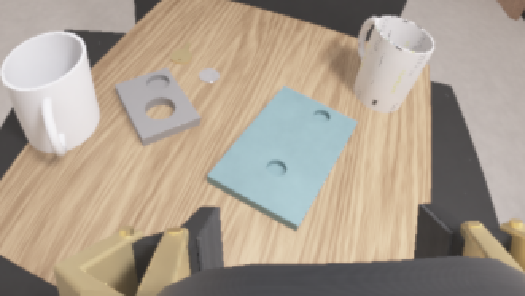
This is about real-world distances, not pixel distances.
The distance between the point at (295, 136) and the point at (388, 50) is 14.2 centimeters.
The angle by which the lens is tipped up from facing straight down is 40 deg.
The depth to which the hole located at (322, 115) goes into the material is 0.7 centimeters.
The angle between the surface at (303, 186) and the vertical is 90 deg.
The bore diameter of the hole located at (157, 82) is 2.8 centimeters.
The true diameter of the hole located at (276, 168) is 2.0 centimeters.
